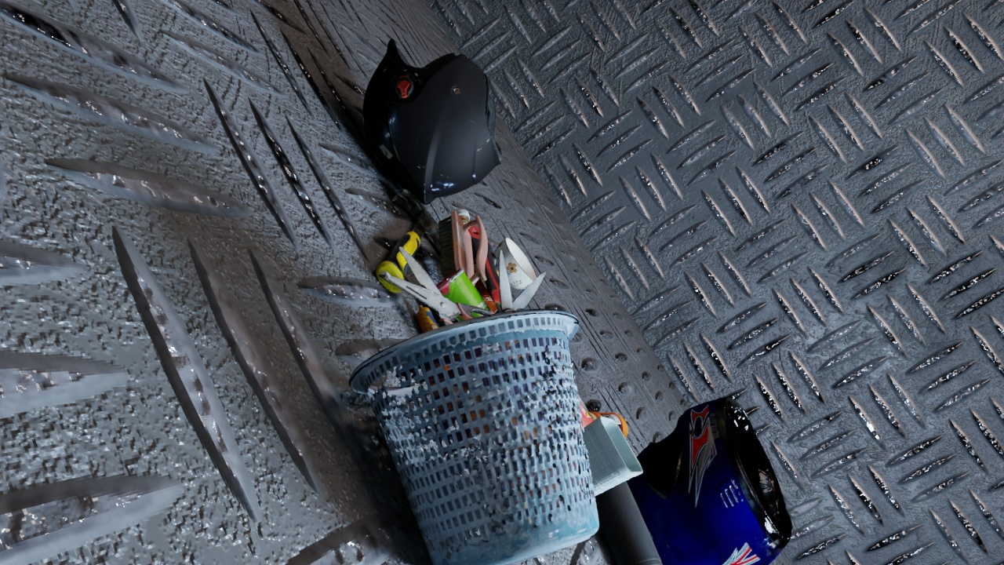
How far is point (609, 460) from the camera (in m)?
1.002
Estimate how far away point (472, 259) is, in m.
1.184
